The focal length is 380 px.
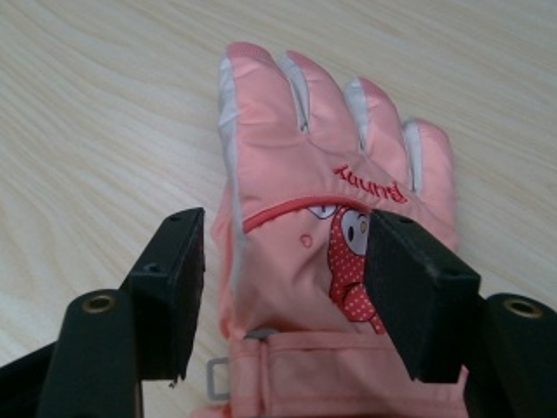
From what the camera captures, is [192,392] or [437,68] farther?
[437,68]

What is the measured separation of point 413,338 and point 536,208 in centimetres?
14.5

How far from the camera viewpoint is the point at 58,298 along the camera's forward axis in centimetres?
16.0

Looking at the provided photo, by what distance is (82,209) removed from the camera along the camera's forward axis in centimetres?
18.0

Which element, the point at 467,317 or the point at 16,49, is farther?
the point at 16,49

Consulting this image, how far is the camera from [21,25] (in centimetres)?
24.1

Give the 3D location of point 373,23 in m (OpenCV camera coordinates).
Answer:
(0.059, -0.116, 0.241)

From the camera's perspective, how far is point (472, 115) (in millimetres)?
209

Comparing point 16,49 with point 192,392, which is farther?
point 16,49

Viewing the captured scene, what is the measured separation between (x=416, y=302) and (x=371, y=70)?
179 mm

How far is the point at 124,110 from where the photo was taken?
0.685 ft

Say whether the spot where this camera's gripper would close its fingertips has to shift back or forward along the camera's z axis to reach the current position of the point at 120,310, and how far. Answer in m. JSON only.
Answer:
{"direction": "back", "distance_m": 0.051}

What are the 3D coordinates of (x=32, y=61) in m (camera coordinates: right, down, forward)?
(-0.155, -0.093, 0.225)

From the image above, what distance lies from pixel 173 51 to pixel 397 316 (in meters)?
0.212

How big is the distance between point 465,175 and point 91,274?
18.4 cm

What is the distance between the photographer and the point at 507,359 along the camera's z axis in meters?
0.058

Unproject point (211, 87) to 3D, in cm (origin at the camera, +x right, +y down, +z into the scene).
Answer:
(-3.9, -7.0, 21.7)

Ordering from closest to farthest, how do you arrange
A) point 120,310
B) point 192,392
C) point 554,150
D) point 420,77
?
point 120,310 → point 192,392 → point 554,150 → point 420,77

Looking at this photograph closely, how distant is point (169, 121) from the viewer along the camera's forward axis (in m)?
0.206

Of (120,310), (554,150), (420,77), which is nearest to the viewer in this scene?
(120,310)

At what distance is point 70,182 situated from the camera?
187 mm

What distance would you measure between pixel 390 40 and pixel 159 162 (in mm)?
157

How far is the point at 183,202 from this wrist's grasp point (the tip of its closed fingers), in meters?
0.086

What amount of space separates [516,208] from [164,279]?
176mm

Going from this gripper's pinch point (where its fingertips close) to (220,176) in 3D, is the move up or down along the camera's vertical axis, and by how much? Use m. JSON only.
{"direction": "up", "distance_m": 0.023}

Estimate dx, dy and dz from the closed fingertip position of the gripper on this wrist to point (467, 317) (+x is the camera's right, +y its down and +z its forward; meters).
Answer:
(0.034, 0.013, -0.042)

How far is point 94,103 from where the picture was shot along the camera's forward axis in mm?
211
